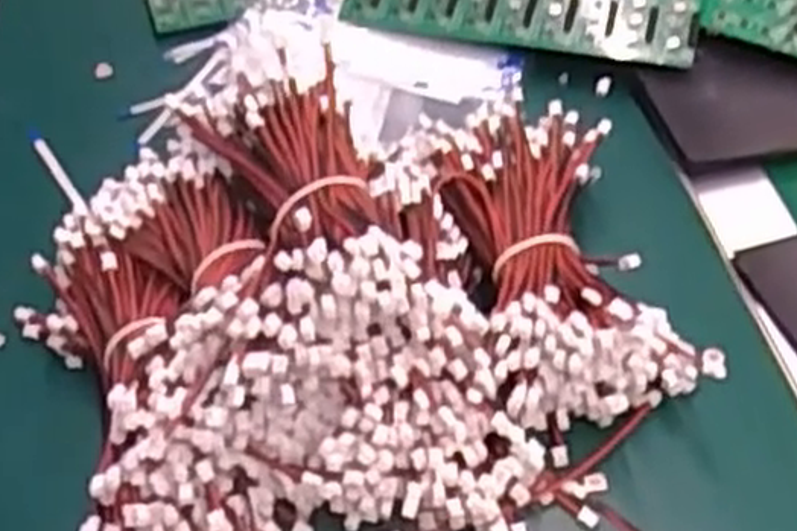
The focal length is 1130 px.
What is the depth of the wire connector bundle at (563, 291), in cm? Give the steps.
Edges: (499, 104), (620, 418)
Real size ≈ 14.8 cm
Size in the image = √((620 - 499)² + (418 - 104)²) = 337 px
Depth = focal length · real size / size in the image = 1130 · 14.8 / 337 = 49.6 cm
